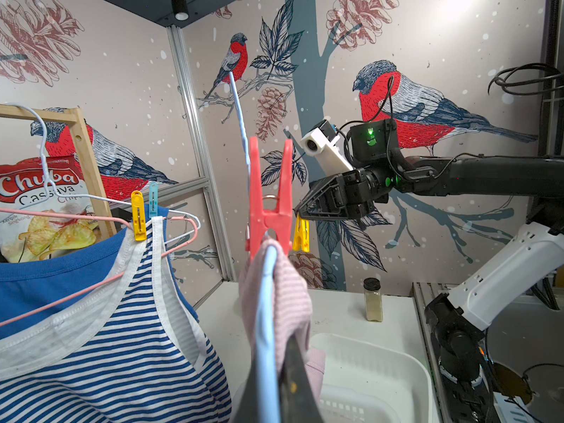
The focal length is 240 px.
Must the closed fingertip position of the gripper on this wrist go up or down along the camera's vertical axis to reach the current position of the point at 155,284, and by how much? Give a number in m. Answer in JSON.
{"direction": "down", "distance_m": 0.040}

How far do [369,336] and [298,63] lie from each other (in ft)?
2.52

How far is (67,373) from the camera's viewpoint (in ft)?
0.88

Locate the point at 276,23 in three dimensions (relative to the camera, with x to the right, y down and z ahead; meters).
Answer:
(-0.018, -0.546, 0.724)

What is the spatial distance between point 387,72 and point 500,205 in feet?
1.51

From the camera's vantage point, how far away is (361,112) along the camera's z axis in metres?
0.72

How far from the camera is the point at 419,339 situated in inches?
24.03

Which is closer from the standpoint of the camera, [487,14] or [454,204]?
[487,14]

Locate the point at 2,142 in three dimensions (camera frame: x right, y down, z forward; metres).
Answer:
(-0.566, -0.131, 0.449)

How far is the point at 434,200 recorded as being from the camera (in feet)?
2.38

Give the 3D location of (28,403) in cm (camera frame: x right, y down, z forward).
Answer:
(-28.7, 20.3, 25.8)

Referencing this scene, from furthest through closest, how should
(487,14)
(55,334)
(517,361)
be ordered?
(487,14) > (517,361) > (55,334)

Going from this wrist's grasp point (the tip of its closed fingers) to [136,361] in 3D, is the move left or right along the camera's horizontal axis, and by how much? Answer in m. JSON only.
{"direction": "left", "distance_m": 0.179}

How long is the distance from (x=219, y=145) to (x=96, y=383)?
77.2 cm

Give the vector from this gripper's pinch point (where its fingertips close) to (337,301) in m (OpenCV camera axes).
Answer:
(0.182, 0.225, 0.694)

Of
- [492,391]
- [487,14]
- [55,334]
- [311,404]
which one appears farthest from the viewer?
[487,14]

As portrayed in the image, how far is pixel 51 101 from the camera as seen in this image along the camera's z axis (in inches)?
20.49

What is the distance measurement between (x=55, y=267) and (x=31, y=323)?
0.232ft

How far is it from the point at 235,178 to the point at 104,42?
537 millimetres

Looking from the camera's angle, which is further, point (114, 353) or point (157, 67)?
point (157, 67)

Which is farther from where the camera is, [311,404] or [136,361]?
[136,361]

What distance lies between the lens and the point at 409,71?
65.4 centimetres

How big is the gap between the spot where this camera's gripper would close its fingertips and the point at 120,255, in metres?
0.28

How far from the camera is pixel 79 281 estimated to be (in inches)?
13.38

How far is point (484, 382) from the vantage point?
1.523ft

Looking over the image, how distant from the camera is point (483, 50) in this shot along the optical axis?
59.4 centimetres

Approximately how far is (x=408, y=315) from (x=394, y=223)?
0.26 m
